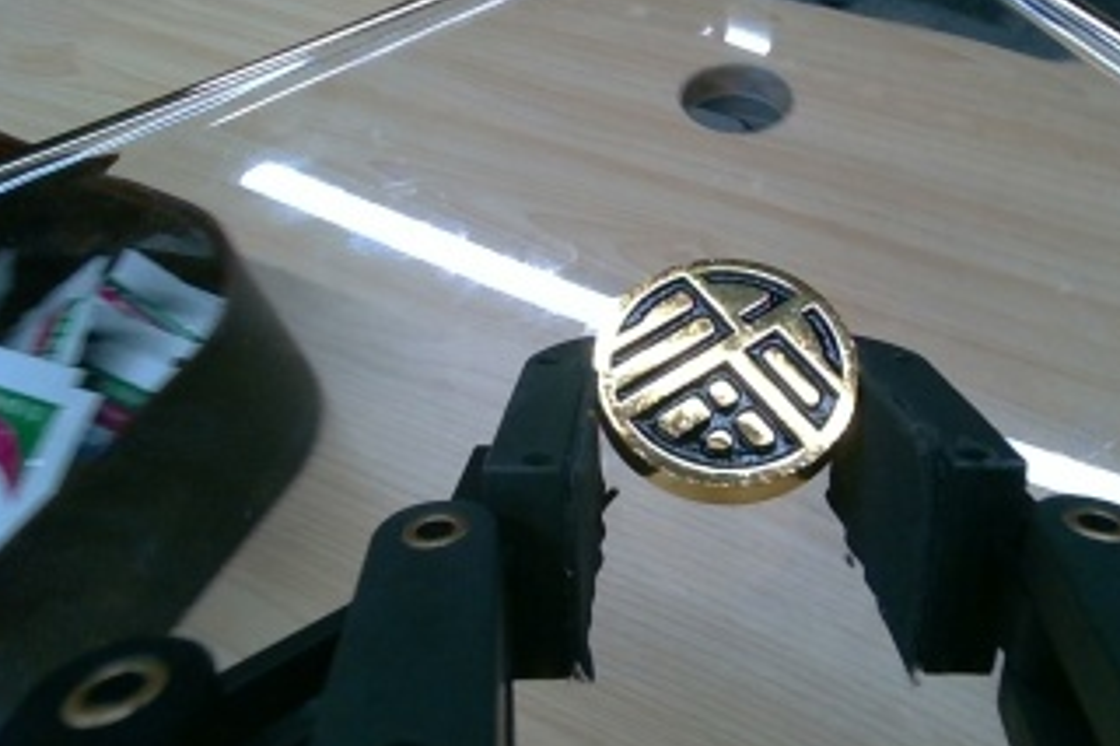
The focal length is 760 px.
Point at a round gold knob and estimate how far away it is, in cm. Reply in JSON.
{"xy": [722, 351], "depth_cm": 9.5}
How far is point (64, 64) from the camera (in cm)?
36.0
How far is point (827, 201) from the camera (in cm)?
29.6
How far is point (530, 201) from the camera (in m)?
0.299
